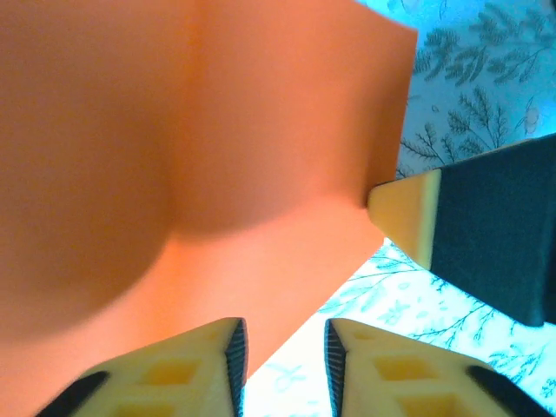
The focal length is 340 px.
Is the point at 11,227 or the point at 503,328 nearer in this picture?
the point at 11,227

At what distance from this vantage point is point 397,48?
144 millimetres

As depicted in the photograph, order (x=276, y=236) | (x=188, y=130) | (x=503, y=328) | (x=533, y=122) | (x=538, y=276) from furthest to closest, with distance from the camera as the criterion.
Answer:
(x=503, y=328), (x=533, y=122), (x=276, y=236), (x=188, y=130), (x=538, y=276)

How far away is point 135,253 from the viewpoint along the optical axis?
0.381ft

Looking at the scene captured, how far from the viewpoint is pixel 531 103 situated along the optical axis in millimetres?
180

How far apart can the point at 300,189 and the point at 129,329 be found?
82mm

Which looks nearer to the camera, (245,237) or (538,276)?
(538,276)

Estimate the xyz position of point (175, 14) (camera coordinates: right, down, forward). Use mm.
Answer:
(-34, -63, 109)

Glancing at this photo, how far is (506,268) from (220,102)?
10.6cm

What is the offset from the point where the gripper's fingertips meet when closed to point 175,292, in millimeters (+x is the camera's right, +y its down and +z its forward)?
(-41, -3, 32)

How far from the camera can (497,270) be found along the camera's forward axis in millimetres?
102

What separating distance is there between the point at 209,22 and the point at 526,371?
10.97 inches

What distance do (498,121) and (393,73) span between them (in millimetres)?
71

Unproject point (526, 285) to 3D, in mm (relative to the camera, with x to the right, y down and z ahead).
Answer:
(72, 22, 98)

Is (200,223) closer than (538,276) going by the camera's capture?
No

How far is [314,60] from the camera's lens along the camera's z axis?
0.426 feet

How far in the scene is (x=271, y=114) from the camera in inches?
5.01

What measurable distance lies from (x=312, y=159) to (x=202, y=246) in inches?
2.16

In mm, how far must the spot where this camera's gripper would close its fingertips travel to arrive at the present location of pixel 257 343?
58

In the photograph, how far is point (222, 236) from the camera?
12.9cm

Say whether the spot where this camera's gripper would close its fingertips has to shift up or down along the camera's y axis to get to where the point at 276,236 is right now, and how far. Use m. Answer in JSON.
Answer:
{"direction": "up", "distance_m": 0.023}

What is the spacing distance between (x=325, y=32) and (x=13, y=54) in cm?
10.2

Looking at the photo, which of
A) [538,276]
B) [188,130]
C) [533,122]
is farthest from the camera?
[533,122]

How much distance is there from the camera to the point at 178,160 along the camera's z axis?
11.8 cm

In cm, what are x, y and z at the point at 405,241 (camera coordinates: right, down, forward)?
(4.5, 1.2, 12.2)

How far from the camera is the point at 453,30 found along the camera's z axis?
0.153m

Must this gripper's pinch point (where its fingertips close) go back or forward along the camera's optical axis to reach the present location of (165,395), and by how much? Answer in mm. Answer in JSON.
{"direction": "back", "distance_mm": 37}
